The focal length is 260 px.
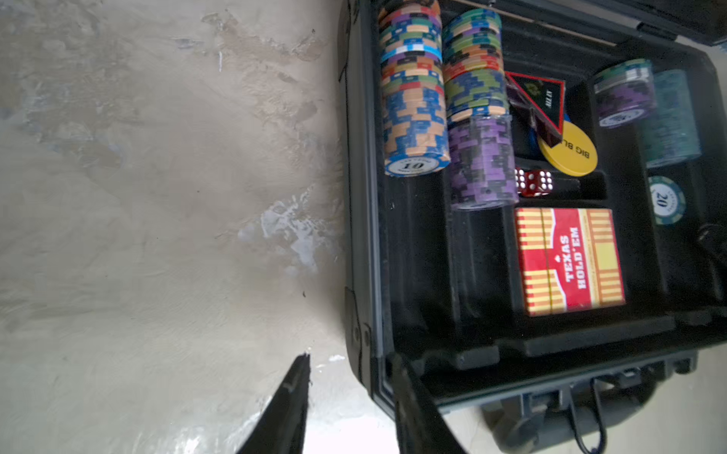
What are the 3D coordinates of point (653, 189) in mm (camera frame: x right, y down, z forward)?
(250, -30, 231)

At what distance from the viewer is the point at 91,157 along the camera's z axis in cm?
12.2

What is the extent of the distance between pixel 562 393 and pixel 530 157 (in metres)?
0.147

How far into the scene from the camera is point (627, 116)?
0.707 feet

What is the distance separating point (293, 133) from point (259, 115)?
22mm

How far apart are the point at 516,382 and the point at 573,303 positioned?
8.6cm

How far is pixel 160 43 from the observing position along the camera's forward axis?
137mm

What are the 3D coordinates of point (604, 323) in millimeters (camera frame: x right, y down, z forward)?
(152, 57, 170)

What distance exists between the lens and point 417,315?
159 millimetres

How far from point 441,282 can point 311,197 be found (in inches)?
3.67

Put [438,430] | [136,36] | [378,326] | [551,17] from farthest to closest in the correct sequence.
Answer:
[551,17]
[136,36]
[378,326]
[438,430]

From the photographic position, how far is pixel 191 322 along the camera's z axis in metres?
0.130

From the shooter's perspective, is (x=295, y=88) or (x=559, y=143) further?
(x=559, y=143)

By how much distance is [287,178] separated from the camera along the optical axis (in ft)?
0.501

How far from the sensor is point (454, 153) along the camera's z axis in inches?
6.06

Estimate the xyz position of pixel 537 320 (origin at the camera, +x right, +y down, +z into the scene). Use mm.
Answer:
(109, 55, 168)

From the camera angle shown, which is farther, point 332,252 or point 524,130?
point 524,130

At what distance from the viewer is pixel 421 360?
12.5cm

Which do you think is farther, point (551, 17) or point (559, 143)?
point (559, 143)

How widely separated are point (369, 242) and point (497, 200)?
0.081 m

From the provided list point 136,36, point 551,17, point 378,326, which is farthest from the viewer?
point 551,17

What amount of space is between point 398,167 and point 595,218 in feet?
0.520

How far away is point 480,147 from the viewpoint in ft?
0.480
